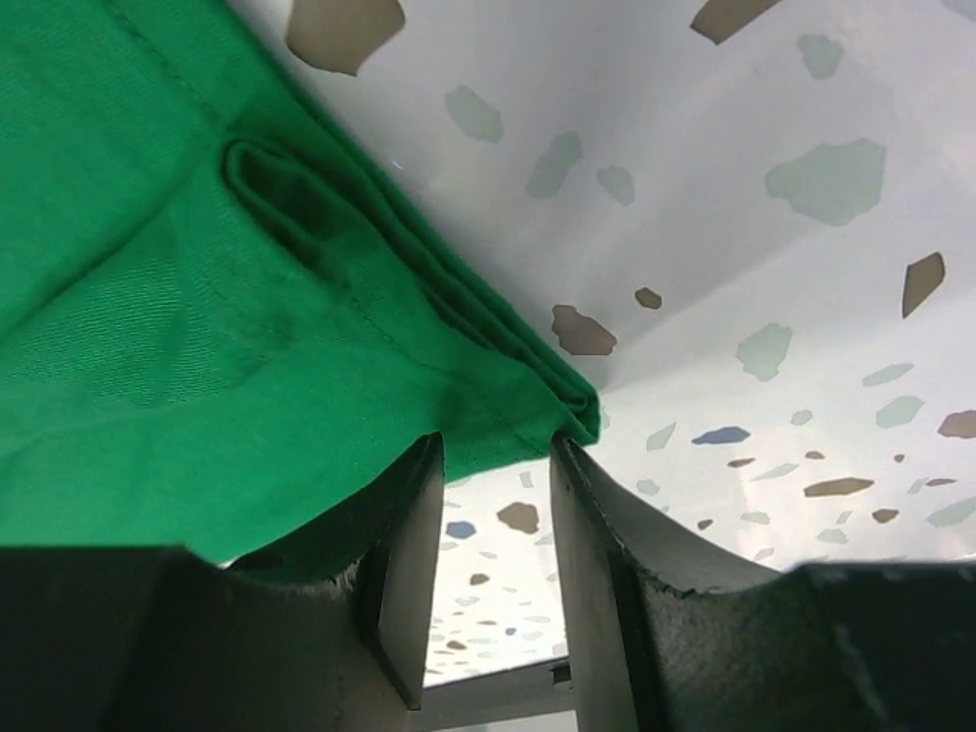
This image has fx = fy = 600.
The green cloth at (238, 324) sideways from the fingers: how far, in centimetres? left: 4.4 centimetres
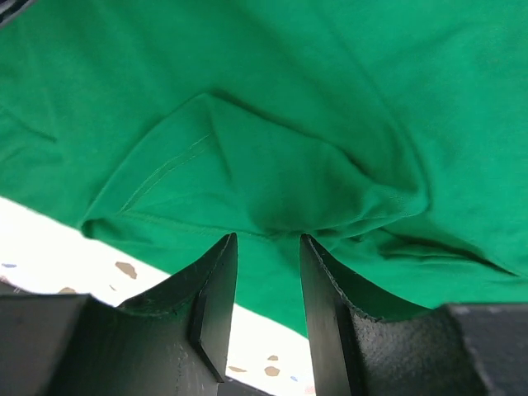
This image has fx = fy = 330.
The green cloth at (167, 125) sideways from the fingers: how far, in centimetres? left: 4.6 centimetres
